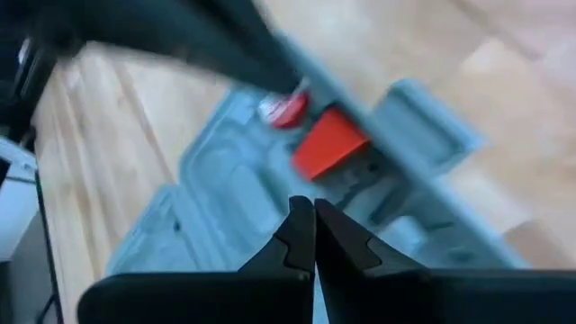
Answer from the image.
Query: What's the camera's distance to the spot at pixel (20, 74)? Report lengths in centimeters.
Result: around 46.5 cm
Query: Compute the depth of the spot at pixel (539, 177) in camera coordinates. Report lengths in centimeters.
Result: around 11.5 cm
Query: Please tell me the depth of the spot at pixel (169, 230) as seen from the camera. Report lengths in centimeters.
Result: around 23.8 cm
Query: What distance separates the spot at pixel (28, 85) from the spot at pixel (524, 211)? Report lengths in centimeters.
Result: around 63.7 cm
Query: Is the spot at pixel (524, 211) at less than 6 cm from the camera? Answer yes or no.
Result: no
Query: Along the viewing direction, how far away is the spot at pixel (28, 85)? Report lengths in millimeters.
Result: around 465 mm
